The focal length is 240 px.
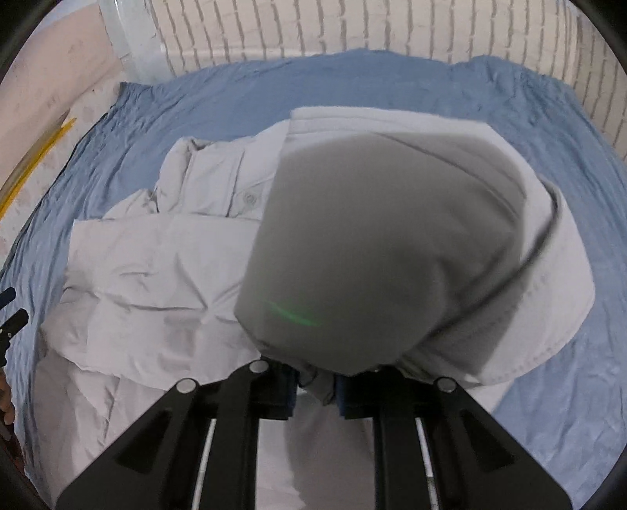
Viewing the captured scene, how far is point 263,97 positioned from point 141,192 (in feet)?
1.246

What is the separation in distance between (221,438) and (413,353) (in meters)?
0.077

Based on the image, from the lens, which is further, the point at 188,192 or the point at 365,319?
the point at 188,192

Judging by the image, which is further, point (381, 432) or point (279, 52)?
point (279, 52)

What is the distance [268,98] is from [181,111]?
0.275 m

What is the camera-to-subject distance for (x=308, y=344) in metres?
0.072

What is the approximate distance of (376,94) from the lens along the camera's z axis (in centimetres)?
41.1

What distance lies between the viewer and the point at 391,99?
15.48 inches

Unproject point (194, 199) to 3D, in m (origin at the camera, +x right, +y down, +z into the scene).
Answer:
(-0.113, -0.055, 0.201)

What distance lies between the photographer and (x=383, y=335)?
70 mm

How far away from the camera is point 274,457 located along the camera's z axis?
104 millimetres

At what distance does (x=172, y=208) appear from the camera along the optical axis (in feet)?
0.675

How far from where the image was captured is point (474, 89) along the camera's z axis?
0.430 m

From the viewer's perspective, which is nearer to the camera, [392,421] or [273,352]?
[392,421]

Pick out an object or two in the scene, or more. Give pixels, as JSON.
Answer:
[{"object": "jacket", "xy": [392, 243]}]

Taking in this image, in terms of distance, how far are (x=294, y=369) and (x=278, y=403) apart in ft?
0.055

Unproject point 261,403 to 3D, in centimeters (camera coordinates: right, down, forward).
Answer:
(-1.7, 4.6, 6.5)

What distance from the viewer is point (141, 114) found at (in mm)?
594
